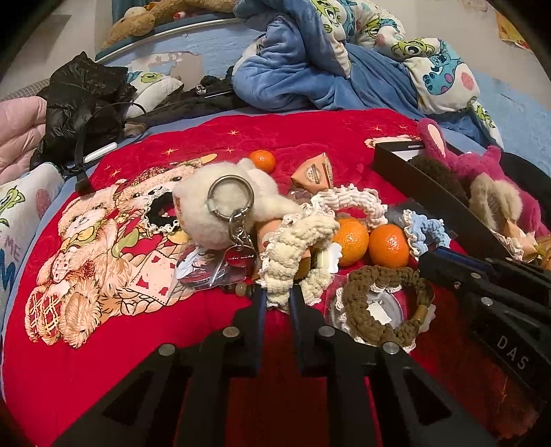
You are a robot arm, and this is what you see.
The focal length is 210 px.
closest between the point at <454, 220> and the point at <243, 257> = the point at <243, 257>
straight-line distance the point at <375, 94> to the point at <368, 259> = 72.2 cm
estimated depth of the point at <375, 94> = 56.7 cm
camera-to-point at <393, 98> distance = 57.4 cm
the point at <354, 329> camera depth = 10.8 cm
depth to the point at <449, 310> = 11.5 cm
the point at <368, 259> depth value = 15.8 cm
